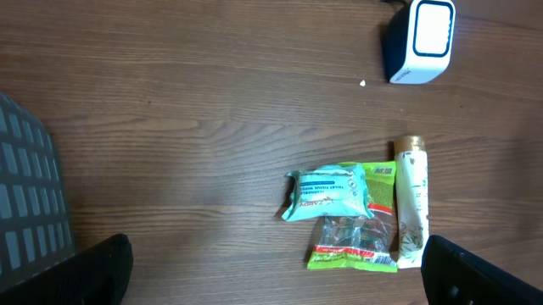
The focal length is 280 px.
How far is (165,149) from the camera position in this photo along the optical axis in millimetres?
392

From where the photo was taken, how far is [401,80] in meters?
0.49

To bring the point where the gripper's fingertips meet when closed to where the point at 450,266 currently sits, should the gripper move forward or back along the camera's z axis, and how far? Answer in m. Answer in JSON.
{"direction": "back", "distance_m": 0.018}

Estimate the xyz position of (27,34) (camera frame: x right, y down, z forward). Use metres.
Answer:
(-0.333, -0.162, 0.372)

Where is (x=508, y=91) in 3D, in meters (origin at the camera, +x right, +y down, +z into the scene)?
(0.492, -0.130, 0.568)

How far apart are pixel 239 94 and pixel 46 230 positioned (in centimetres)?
29.0

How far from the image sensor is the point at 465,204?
0.50 metres

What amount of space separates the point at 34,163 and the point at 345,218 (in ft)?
1.25

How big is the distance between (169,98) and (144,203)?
154 millimetres

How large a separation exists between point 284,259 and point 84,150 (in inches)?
12.55

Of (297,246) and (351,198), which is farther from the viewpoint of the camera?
(297,246)

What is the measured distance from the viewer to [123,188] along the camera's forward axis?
0.37 meters

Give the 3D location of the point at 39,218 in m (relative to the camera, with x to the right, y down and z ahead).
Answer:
(-0.223, 0.062, 0.260)

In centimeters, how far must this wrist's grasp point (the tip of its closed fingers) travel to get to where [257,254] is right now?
32.7

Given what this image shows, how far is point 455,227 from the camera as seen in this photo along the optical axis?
0.49 metres

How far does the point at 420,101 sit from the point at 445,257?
50.4cm

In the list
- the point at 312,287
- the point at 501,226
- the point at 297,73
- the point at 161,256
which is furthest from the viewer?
the point at 501,226

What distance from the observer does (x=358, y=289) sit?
0.43 meters

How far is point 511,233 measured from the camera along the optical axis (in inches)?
20.28

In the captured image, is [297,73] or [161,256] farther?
[297,73]

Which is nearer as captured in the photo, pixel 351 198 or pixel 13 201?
pixel 13 201

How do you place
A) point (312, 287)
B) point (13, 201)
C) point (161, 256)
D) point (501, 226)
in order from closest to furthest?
point (13, 201) < point (161, 256) < point (312, 287) < point (501, 226)

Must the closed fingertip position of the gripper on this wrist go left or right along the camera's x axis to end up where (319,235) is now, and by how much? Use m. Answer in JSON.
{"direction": "right", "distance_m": 0.071}

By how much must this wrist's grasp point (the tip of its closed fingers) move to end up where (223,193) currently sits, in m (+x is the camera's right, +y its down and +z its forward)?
(-0.070, 0.025, 0.307)

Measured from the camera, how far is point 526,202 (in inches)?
21.08

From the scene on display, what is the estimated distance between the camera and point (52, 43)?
377 mm

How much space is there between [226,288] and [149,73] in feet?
1.08
